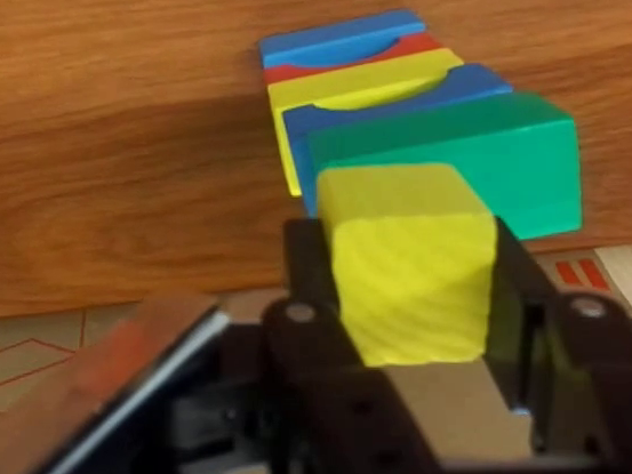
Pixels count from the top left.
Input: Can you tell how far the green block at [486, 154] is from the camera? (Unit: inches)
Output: That's 7.7 in.
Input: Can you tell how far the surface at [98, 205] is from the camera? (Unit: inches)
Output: That's 13.7 in.
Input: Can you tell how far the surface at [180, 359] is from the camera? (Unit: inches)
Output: That's 4.5 in.
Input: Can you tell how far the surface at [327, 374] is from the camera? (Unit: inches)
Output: That's 4.2 in.
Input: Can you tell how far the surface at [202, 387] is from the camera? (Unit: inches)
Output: That's 4.6 in.
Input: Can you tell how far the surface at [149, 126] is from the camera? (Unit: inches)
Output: That's 13.2 in.
